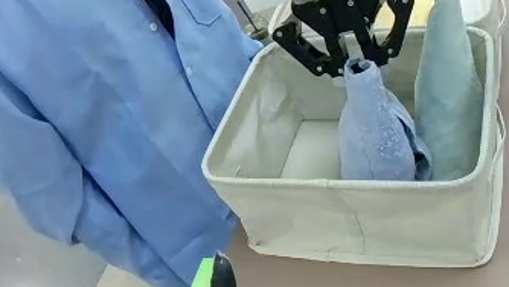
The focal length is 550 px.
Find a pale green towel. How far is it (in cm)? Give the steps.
Position in the image: (451, 86)
Opposite edges: (416, 82), (483, 82)
Apparent span = 483 - 416 = 67 px
Physical span ~ 6.9 cm
Depth = focal length * physical span / apparent span = 550 * 6.9 / 67 = 56.6 cm
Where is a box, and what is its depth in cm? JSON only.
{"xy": [360, 222], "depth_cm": 51.8}
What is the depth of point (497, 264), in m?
0.528
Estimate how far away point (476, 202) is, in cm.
47.0
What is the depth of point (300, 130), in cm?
74.2
